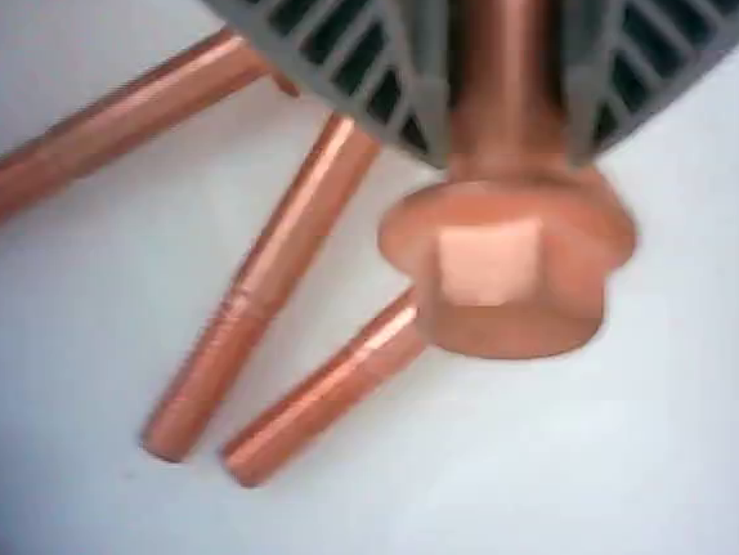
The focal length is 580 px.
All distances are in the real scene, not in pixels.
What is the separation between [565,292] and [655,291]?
0.486 ft

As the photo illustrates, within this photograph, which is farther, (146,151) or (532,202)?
(146,151)

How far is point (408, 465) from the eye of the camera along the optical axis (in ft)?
0.70

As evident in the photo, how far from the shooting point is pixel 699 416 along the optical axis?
0.21 meters

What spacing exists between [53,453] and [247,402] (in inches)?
2.84

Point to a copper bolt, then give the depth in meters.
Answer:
(496, 268), 0.078 meters

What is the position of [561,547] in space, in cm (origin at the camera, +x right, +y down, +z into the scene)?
(7.0, 9.9, 22.0)

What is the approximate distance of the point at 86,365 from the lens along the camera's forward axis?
0.662ft

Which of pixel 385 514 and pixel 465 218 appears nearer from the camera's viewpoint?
pixel 465 218

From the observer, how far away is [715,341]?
0.21m

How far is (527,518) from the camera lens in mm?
218

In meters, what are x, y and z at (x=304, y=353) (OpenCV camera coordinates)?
(-0.023, 0.027, 0.205)

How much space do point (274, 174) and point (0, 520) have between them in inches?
6.28

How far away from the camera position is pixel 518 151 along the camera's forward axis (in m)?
0.08

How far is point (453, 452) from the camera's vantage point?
21.4 cm

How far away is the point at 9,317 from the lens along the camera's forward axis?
197mm

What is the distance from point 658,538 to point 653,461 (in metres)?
0.03
